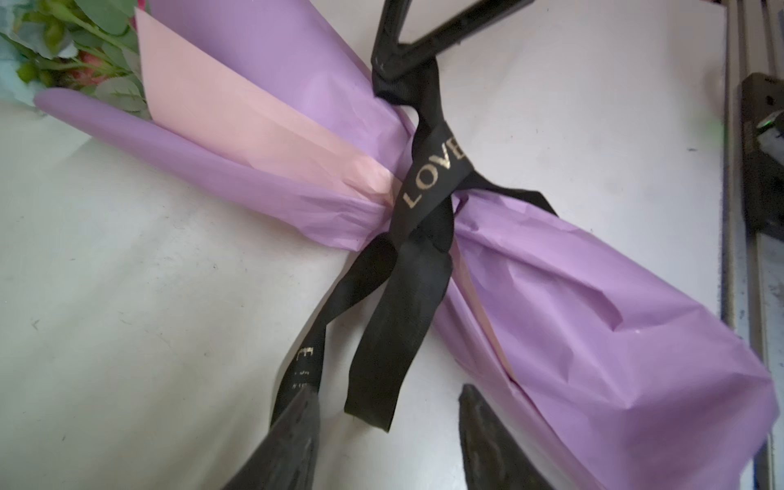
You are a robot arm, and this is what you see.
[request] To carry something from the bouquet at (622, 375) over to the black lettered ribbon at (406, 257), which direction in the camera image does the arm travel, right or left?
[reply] left
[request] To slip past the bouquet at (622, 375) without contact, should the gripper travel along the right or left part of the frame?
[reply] left
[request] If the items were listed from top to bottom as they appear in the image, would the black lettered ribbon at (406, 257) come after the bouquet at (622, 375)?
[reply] no
